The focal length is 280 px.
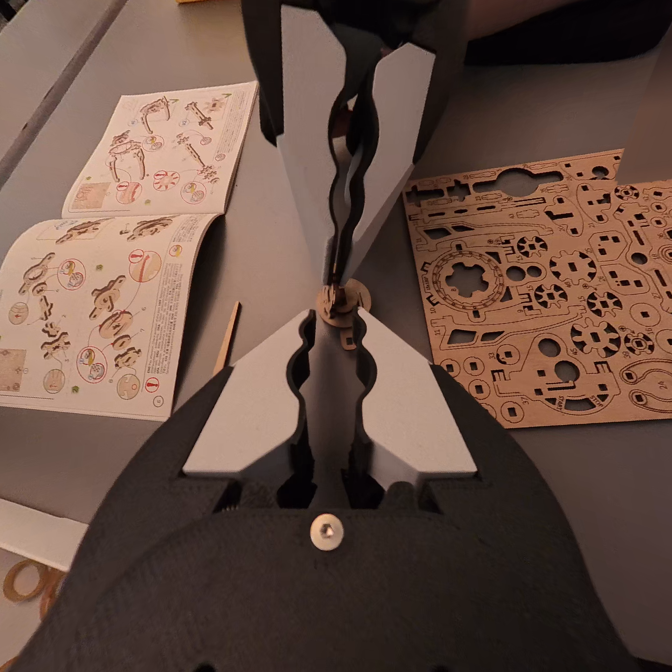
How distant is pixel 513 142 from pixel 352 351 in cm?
19.0

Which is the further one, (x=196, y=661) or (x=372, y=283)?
(x=372, y=283)

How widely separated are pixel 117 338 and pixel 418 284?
188mm

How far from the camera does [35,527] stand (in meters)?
0.134

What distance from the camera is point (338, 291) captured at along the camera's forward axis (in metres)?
0.146

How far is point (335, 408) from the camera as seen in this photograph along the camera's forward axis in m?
0.152

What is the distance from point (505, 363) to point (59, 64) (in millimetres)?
550

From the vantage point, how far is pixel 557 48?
21.5cm

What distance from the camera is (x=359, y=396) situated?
152 millimetres

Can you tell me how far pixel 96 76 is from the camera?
30.5 centimetres

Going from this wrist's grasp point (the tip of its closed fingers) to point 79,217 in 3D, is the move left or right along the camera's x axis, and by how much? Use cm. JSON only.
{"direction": "left", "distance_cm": 20.7}

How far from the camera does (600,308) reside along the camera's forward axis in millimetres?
150

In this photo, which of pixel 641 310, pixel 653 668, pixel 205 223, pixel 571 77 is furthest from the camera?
pixel 571 77

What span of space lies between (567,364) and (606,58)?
0.820 feet

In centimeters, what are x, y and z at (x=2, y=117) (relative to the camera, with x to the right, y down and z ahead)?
(-35.4, -23.2, 29.9)

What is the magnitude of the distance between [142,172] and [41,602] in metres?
0.284

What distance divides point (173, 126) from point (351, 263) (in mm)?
247

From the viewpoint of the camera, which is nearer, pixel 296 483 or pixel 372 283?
pixel 296 483

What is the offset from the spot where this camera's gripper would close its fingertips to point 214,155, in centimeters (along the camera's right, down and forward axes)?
(-10.0, -13.5, 8.1)

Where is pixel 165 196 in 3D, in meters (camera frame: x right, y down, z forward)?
(-0.134, -0.109, 0.221)

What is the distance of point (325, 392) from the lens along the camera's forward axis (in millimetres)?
156

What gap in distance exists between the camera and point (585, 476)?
0.417ft

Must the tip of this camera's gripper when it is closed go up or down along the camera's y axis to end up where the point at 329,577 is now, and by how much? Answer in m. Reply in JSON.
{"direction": "down", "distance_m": 0.053}

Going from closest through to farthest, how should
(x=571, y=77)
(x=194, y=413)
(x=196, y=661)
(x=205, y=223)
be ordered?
(x=196, y=661), (x=194, y=413), (x=205, y=223), (x=571, y=77)

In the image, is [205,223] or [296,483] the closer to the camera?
[296,483]

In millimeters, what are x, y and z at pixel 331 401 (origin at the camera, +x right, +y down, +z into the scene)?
(-2, 36, 154)

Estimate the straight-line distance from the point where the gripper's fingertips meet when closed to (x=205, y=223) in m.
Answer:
0.114
